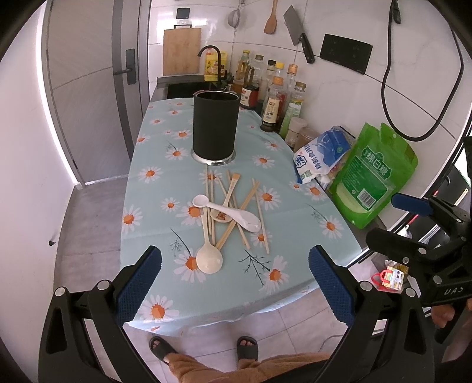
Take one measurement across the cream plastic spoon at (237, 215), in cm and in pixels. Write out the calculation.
Physical size: about 14.2 cm
Endpoints: (195, 196), (261, 227)
Size in the image = sqrt((261 - 195)^2 + (227 - 196)^2) = 73 px
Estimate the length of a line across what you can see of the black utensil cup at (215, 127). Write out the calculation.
Physical size: about 9.9 cm
Endpoints: (193, 127), (236, 128)
Size in the image = sqrt((236 - 193)^2 + (128 - 127)^2) = 43 px
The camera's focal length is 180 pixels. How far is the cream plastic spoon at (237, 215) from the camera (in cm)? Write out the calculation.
Depth = focal length * physical size / size in the image = 180 * 14.2 / 73 = 35.0 cm
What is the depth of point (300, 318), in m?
0.935
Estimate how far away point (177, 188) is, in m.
0.378
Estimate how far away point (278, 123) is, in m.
0.598
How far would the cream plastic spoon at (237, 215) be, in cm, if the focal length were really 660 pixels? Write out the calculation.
Depth = focal length * physical size / size in the image = 660 * 14.2 / 73 = 128.4 cm
